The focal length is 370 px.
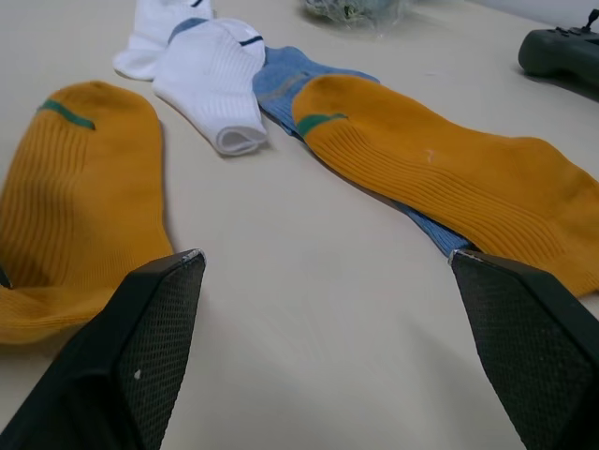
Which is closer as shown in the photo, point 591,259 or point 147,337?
point 147,337

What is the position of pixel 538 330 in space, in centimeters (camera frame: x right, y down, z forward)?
(4.4, 1.9, 6.6)

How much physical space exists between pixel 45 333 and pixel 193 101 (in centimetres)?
17.6

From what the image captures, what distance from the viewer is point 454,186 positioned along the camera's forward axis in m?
0.200

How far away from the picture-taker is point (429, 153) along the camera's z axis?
0.221m

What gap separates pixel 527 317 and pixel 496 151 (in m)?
0.165

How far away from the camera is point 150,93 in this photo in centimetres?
27.6

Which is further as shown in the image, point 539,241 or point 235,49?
point 235,49

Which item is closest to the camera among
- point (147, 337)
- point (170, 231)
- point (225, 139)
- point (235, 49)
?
point (147, 337)

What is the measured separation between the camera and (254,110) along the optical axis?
24.6 centimetres

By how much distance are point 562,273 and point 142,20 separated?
40.1 cm

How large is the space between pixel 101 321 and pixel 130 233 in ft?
0.364

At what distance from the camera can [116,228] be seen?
0.544 feet

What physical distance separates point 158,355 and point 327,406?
78mm

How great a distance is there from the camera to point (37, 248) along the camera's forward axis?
15.7 cm

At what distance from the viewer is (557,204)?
0.193 metres

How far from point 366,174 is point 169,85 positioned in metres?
0.163

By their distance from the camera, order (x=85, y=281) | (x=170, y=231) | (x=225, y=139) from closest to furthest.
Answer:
(x=85, y=281) → (x=170, y=231) → (x=225, y=139)

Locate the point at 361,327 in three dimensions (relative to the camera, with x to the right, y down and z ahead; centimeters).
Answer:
(2.6, 4.3, 15.0)

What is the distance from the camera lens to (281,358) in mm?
138

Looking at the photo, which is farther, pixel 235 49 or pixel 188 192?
pixel 235 49

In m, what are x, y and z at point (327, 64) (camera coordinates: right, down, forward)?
(0.026, -0.145, 0.333)

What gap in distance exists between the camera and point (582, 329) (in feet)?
0.198
